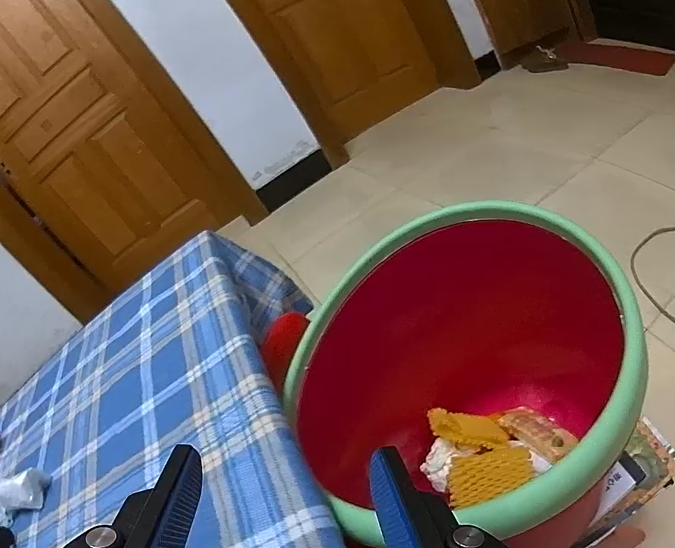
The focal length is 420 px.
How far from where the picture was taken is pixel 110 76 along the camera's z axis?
1.514 meters

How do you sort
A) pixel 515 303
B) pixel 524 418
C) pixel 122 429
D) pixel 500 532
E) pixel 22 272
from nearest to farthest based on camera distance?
pixel 500 532, pixel 122 429, pixel 515 303, pixel 524 418, pixel 22 272

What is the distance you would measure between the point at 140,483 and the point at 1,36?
6.775 ft

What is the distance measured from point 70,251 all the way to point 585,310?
7.012 feet

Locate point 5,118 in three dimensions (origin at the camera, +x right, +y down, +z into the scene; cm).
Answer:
(-144.7, -79.4, 139.8)

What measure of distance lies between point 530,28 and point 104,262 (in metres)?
2.660

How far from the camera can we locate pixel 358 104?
2.056m

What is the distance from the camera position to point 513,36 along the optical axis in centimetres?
197.0

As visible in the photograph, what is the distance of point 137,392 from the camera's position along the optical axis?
1.013ft

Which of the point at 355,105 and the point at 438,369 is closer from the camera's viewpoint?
the point at 438,369

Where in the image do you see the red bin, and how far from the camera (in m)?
(436, 322), 0.372 m

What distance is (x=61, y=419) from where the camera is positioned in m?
0.341

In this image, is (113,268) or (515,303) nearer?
(515,303)

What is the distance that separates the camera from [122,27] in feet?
4.225

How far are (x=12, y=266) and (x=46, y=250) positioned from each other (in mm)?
189

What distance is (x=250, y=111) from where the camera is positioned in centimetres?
165.6

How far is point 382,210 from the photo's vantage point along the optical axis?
1.470 m

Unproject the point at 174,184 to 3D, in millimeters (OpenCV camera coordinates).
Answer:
(-741, -438, 1848)
